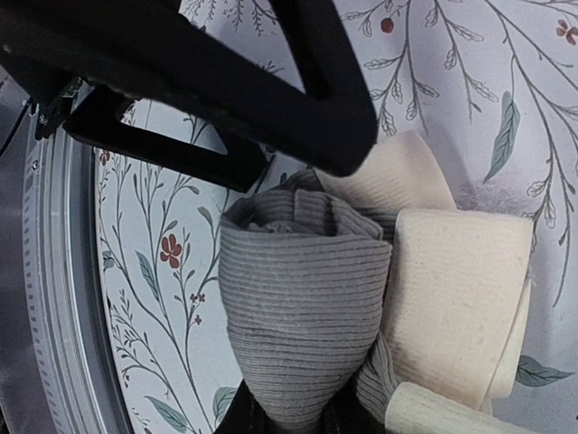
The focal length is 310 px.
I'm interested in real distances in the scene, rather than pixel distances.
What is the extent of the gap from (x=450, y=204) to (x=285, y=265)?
48mm

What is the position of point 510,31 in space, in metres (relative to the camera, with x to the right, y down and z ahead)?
(0.087, -0.072, 0.085)

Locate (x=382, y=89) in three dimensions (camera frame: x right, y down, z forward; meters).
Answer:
(0.035, -0.047, 0.106)

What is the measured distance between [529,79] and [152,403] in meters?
0.24

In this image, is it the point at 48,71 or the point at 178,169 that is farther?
the point at 178,169

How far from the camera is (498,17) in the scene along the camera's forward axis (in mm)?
87

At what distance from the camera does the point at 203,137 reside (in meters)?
0.14

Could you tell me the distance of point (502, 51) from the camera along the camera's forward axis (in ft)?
0.28

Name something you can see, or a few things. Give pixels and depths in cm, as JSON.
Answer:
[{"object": "cream waistband", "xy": [456, 298], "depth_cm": 6.3}, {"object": "roll", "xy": [302, 307], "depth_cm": 6.3}]

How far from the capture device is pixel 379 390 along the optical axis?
0.200 feet

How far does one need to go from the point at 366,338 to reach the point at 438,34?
0.367 feet

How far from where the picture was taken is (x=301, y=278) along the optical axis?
63 mm

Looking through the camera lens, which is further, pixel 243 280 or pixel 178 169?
pixel 178 169

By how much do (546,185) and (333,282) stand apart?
83mm

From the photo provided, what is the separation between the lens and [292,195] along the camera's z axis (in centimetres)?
7.9

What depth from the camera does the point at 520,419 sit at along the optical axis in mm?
72

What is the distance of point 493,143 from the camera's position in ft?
0.29

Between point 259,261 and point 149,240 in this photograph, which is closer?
point 259,261
